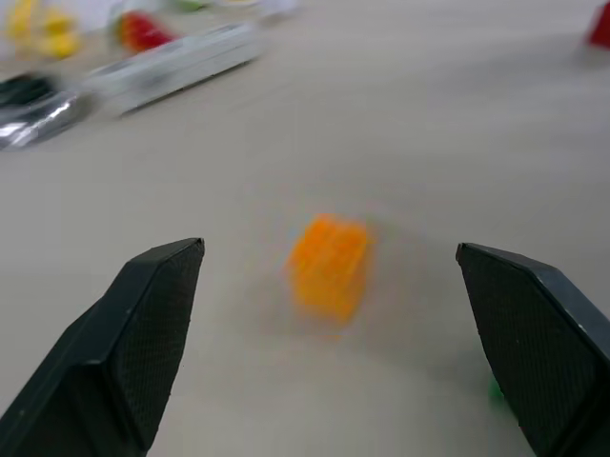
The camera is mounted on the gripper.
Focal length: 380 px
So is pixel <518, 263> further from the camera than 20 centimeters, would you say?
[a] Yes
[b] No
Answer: b
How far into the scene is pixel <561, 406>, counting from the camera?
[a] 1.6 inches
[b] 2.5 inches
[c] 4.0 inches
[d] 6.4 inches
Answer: b
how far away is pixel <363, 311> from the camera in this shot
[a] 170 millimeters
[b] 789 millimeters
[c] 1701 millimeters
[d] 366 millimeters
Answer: a
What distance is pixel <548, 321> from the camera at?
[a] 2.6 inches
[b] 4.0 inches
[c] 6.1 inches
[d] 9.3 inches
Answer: a
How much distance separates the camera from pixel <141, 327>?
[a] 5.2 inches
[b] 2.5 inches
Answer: b
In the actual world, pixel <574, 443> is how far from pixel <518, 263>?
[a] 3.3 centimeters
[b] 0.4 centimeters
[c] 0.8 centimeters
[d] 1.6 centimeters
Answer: a
